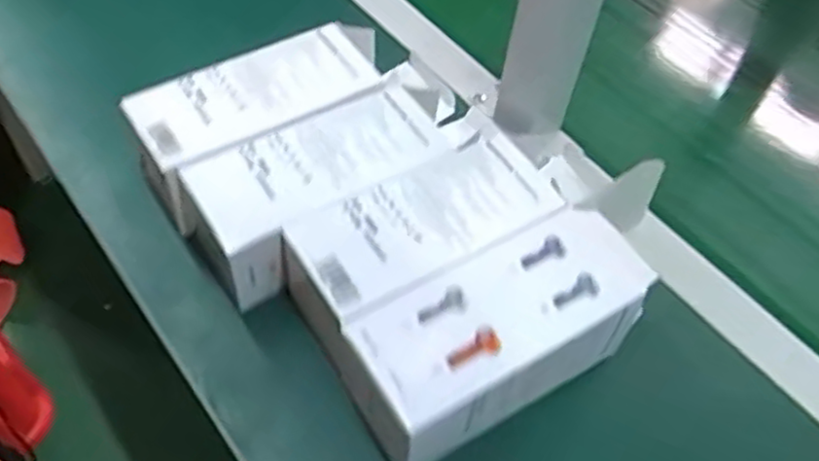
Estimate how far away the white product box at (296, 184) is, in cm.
48.8
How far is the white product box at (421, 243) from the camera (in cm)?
46.4
